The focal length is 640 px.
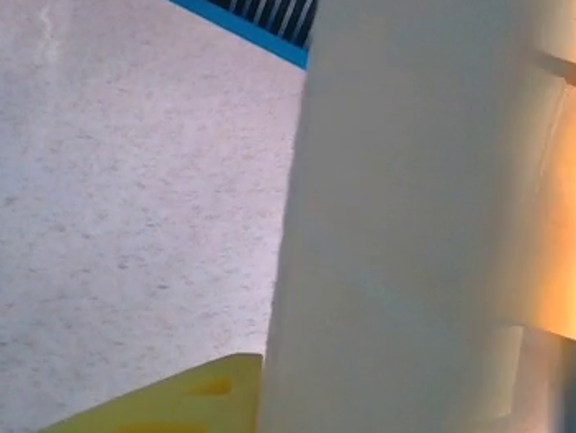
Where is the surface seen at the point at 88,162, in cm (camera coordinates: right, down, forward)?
(-16.4, -4.5, 51.5)

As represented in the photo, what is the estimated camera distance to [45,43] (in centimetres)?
61.1

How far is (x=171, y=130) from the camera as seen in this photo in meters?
0.583

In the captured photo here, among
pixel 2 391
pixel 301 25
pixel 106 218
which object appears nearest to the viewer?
pixel 2 391

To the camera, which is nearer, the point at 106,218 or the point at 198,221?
the point at 106,218

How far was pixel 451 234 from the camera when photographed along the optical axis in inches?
2.12

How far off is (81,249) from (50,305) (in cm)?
5.3

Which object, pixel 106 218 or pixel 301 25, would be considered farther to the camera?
pixel 301 25

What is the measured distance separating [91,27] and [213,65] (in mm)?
137

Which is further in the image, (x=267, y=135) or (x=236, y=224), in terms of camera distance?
(x=267, y=135)

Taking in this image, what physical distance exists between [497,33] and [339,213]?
2.0 cm

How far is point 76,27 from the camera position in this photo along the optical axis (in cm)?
65.4

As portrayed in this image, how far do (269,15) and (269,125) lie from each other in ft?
0.758

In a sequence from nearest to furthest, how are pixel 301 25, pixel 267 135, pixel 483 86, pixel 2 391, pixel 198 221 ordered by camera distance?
pixel 483 86 < pixel 2 391 < pixel 198 221 < pixel 267 135 < pixel 301 25

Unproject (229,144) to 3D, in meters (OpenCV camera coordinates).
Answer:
(-0.055, -0.069, 0.599)

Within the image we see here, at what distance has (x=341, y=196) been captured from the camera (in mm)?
56

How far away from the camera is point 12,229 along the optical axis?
0.439m

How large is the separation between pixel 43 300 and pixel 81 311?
0.025m

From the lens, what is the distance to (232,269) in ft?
1.599

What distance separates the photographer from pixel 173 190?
20.74 inches

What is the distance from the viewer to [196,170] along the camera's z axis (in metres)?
0.554

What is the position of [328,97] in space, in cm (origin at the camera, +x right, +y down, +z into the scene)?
(0.4, -1.0, 5.6)

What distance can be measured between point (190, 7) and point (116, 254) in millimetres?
448
